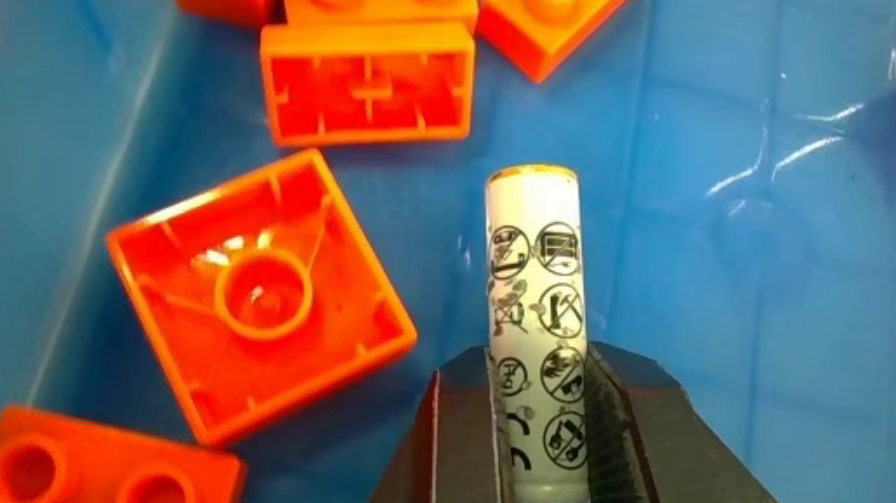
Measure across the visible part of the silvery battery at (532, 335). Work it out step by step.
Physical size ≈ 1.4 cm
Edge pixels: (488, 336), (585, 334)
Size in the image = sqrt((585 - 488)^2 + (336 - 334)^2) = 97 px
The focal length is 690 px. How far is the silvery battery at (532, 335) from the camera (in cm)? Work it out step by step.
Depth = focal length * physical size / size in the image = 690 * 1.4 / 97 = 10.0 cm
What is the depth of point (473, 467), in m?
0.07
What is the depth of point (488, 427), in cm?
7.7
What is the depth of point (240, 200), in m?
0.10
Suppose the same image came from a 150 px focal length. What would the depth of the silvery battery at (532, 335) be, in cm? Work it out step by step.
Depth = focal length * physical size / size in the image = 150 * 1.4 / 97 = 2.2 cm
